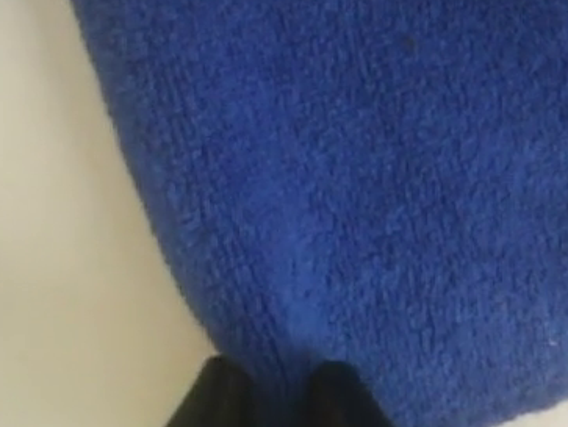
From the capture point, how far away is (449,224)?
13.1cm

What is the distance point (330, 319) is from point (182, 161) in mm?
36

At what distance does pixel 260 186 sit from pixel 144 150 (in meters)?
0.019

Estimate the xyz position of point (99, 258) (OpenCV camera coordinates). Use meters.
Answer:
(-0.032, 0.008, 0.132)

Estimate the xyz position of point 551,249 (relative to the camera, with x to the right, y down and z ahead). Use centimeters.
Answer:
(4.7, 0.6, 13.5)

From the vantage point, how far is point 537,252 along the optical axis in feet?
0.443

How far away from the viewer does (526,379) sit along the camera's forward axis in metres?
0.136

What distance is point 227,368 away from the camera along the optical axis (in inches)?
4.38

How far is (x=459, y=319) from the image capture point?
132 mm

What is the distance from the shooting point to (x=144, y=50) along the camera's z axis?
12.0 cm

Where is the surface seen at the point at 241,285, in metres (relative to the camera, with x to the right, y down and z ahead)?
(-0.007, 0.011, 0.122)

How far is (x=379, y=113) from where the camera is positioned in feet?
0.422

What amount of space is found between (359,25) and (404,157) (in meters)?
0.023

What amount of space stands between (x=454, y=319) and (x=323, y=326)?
0.023m

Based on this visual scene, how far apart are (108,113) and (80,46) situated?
0.013m

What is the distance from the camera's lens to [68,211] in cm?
13.0

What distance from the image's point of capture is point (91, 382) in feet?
0.439
